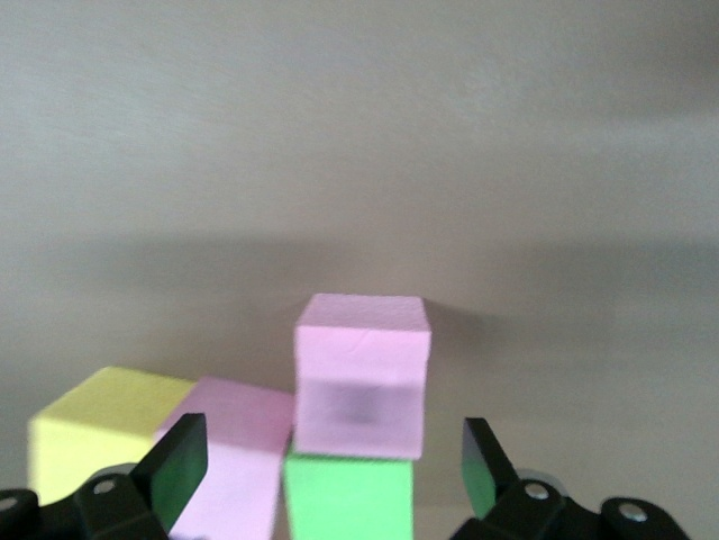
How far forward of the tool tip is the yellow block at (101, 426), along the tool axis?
About 1.7 inches.
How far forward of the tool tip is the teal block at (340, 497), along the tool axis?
About 1.4 inches.
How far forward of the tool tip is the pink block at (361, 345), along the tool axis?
About 1.0 inches.
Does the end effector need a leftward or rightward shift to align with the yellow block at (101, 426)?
Left.
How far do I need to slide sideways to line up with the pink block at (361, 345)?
Right by 0.4 inches.
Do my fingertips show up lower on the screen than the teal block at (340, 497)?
No.
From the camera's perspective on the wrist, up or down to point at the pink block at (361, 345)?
Up.
